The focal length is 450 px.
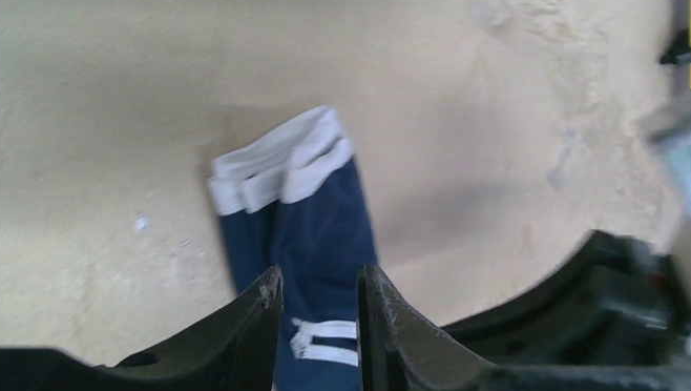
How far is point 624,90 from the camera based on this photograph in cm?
43.8

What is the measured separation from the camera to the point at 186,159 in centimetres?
20.4

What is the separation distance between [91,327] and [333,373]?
13.1cm

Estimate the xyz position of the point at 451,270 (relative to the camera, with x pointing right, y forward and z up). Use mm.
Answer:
(79, 335, -56)

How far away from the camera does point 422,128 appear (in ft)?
0.943

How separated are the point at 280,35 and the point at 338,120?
54mm

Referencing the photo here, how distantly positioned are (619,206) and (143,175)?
0.486m

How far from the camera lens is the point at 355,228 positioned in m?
0.246

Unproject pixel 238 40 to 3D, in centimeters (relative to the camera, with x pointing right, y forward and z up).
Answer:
(-4.9, 20.7, 7.1)

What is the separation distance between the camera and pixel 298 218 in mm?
222

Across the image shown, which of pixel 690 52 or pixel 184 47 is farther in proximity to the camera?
pixel 690 52

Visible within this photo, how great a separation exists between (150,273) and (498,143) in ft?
0.829

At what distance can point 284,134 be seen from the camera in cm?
23.0

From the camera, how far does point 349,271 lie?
9.78 inches

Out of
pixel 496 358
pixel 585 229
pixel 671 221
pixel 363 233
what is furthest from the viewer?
pixel 671 221

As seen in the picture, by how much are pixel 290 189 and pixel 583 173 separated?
0.325 metres

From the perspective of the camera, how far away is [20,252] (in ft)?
0.573

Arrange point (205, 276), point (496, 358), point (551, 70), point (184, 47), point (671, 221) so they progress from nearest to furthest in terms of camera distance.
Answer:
1. point (496, 358)
2. point (184, 47)
3. point (205, 276)
4. point (551, 70)
5. point (671, 221)

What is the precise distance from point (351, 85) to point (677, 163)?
16.1 centimetres

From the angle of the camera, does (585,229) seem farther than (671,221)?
No

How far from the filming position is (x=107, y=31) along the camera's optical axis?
0.579 ft

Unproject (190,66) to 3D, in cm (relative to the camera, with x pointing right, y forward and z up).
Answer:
(-6.7, 19.7, 5.6)
